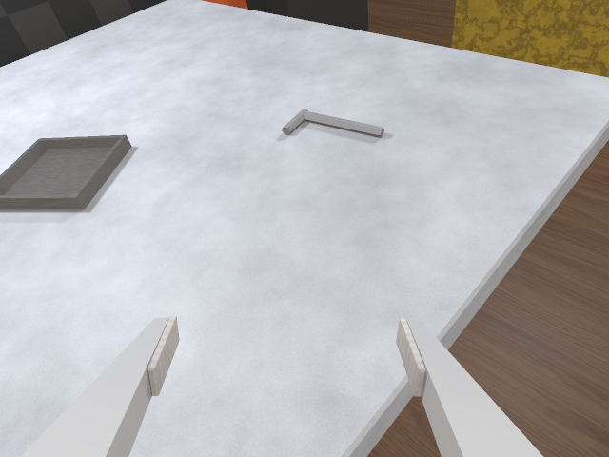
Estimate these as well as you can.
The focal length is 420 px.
> How far apart are the hex key near (x=332, y=124) and the tray near (x=61, y=172) in real space, point to point (cm)? Digits only.
23.7
> How far apart are the point at (x=175, y=188) and the point at (x=226, y=339) in real space, point to point (cm)? Digits only.
15.0
> How far apart are the point at (x=281, y=71) and the point at (x=576, y=408) in real space, point to point (cm)? Digits only.
101.6
> How far apart are the point at (x=306, y=5) and the point at (x=598, y=26) in real space, point to point (cm)? Digits only.
123.7
